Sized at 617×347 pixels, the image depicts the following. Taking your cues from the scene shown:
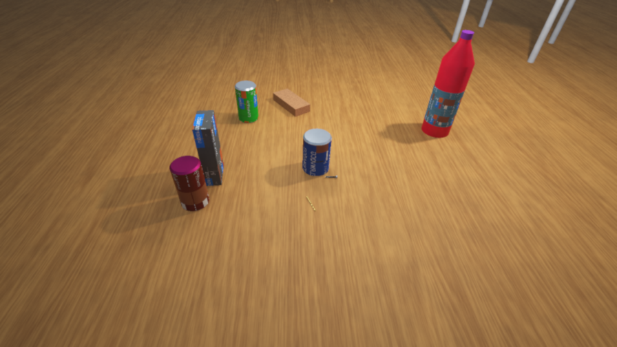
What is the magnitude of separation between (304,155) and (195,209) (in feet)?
0.987

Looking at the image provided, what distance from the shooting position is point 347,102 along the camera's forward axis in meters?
1.194

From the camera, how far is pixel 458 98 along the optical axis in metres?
0.950

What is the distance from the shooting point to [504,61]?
154.2cm

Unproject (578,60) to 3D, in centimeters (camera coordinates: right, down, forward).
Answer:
(130.4, -54.4, 157.6)

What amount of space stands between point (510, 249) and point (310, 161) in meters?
0.500

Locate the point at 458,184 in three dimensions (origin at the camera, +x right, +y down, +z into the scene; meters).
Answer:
(0.403, 0.029, 0.874)

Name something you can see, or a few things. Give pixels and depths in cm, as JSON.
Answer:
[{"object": "bottle", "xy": [449, 87], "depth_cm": 93.0}, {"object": "can", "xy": [189, 182], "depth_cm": 71.1}]

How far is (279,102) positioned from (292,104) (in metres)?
0.071

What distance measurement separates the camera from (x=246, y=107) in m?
1.028

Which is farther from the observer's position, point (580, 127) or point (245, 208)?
point (580, 127)

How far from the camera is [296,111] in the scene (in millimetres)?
1097

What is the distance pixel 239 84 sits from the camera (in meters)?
1.013

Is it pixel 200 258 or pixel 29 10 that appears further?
pixel 29 10

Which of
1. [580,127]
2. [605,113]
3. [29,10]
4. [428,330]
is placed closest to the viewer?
[428,330]

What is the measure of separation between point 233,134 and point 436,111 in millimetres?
626

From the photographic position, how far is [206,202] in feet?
2.562

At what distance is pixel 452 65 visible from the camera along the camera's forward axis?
89.4cm
